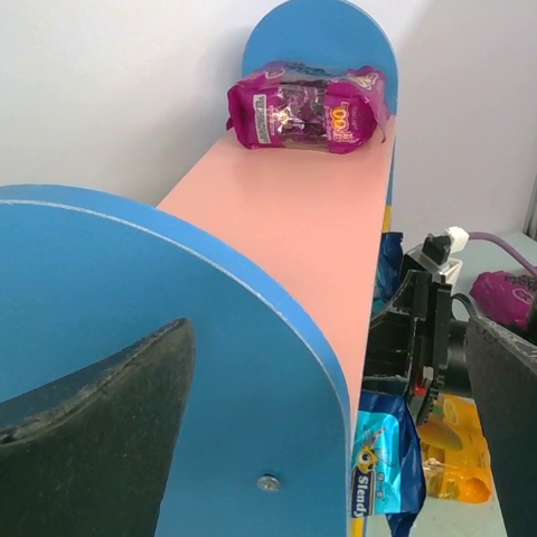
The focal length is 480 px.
end effector approach offset of the purple bag at pixel (303, 106) ... 358 millimetres
left or right from the gripper to the blue candy bag at pixel (389, 491) ... right
the purple bag at pixel (303, 106) lateral offset from the fingertips ... left: 29 millimetres
